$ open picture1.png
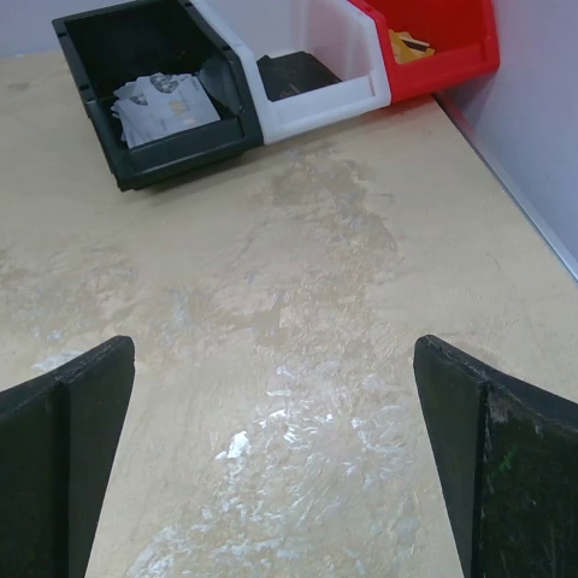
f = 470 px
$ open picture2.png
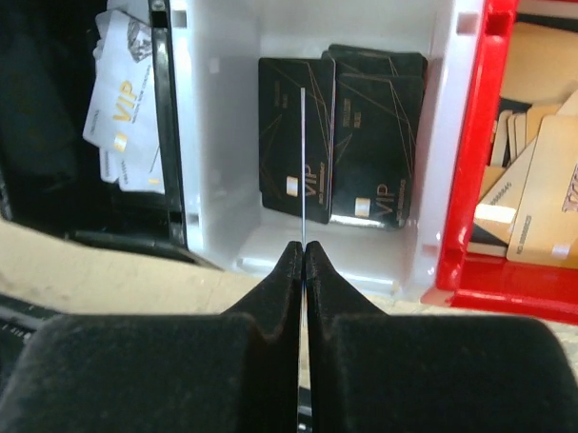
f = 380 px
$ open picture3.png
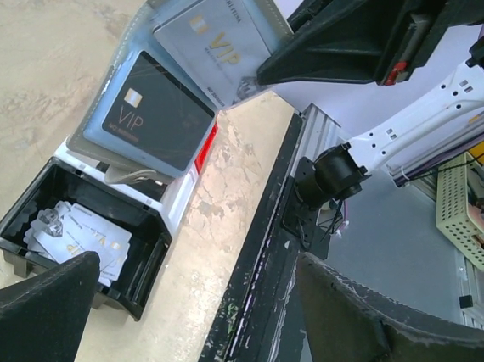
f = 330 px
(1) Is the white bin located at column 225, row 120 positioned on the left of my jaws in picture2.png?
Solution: yes
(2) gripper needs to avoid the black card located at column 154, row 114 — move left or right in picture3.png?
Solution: right
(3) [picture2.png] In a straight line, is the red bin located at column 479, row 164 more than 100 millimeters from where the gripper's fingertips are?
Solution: no
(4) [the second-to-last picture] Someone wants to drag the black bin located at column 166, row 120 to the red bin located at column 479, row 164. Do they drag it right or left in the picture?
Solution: right
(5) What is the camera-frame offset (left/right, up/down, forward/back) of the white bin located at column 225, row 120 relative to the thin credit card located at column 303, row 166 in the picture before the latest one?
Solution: 39 millimeters to the left, 21 millimeters up, 28 millimeters back
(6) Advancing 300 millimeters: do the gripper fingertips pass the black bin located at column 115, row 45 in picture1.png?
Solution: no
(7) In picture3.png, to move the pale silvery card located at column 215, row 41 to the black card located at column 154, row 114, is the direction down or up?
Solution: down
